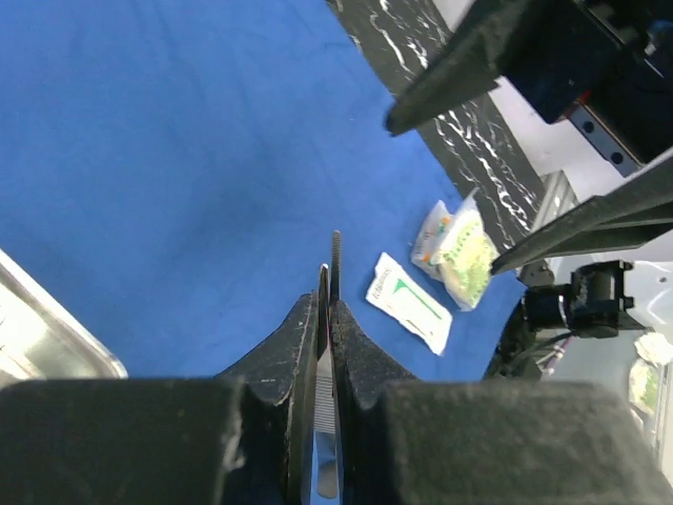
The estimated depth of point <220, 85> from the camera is 14.1 inches.
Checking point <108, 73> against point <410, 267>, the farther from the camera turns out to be point <410, 267>.
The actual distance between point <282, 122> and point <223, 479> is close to 15.2 inches.
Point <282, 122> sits 15.3 inches from the camera.
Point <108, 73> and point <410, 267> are 13.1 inches apart.
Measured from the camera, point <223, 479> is 1.3 inches away.
